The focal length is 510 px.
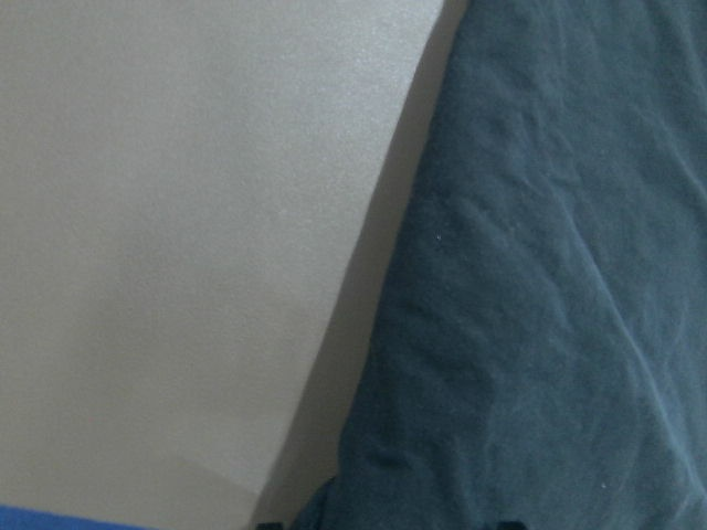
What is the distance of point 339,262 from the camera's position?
0.155 metres

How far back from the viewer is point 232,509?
143mm

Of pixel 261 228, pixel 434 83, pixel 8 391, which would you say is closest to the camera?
pixel 8 391

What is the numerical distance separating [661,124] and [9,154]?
0.225 meters

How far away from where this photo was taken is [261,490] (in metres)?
0.147

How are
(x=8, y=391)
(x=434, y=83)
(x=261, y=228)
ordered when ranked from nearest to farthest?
(x=8, y=391)
(x=261, y=228)
(x=434, y=83)

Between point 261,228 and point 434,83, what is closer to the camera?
point 261,228

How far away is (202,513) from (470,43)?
0.163 m

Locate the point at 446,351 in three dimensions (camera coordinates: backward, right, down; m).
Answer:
(-0.150, 0.027, 0.024)

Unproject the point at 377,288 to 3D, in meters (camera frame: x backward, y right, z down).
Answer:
(-0.161, 0.007, 0.007)

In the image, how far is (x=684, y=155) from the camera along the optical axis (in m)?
0.213

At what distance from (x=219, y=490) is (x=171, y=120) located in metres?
0.099

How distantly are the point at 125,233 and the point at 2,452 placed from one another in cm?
5.7

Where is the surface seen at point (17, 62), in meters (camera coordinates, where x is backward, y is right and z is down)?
(-0.113, -0.075, -0.046)

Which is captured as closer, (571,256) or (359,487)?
(359,487)

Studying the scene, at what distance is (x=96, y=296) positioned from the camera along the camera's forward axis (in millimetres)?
124

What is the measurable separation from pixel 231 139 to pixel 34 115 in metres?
0.045

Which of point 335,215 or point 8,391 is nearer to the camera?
point 8,391

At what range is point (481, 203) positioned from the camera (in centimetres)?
15.9

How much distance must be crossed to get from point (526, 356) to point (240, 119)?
110mm

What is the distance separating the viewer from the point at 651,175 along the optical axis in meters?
0.204

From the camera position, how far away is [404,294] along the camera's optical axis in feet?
0.503

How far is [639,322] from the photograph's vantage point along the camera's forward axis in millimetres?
195
